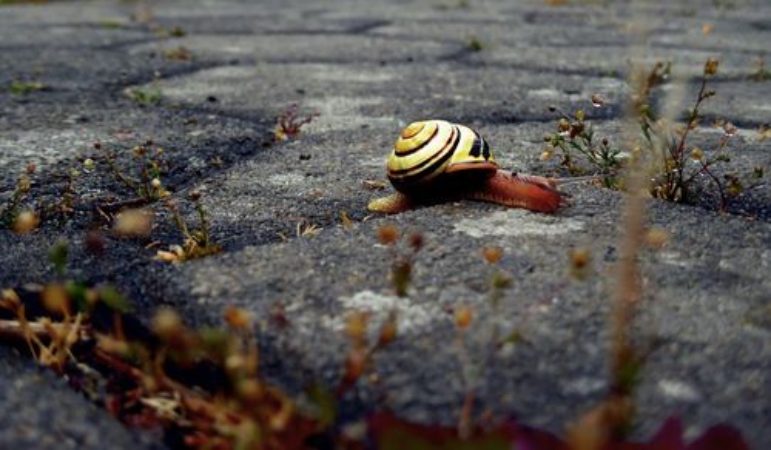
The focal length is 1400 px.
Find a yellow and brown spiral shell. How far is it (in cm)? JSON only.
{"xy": [437, 153], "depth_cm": 28.6}
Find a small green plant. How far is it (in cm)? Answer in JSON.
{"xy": [653, 147], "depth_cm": 28.1}
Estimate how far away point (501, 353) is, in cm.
21.7
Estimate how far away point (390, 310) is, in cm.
22.7
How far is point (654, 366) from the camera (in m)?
0.215
